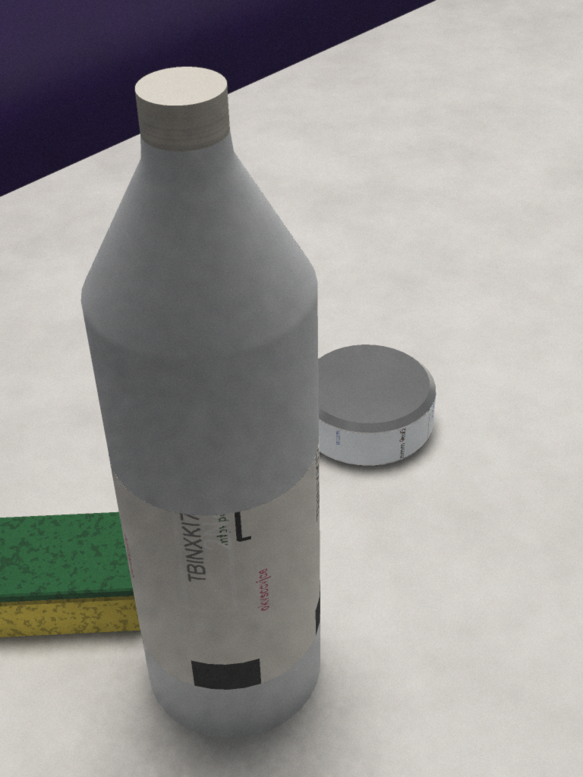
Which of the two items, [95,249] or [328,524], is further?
[95,249]

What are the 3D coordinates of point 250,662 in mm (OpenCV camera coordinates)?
(-18, 122, 476)

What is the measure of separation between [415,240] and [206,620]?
1.550 feet

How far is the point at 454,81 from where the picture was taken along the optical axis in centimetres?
108.2

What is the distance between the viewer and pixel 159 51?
1.096 meters

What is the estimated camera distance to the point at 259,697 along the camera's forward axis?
1.623ft

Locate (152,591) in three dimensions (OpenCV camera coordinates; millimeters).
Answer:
(-60, 87, 458)

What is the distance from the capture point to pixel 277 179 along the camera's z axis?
934 millimetres

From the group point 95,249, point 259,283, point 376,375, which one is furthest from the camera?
point 95,249

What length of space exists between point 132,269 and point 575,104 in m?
0.786

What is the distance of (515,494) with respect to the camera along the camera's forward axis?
0.633 meters

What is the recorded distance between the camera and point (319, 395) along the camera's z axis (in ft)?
2.140

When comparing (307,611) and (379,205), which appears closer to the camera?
(307,611)

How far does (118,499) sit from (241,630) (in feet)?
0.258

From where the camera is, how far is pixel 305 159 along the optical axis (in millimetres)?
961

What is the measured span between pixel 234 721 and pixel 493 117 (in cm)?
69.7

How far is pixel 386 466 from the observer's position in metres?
0.653
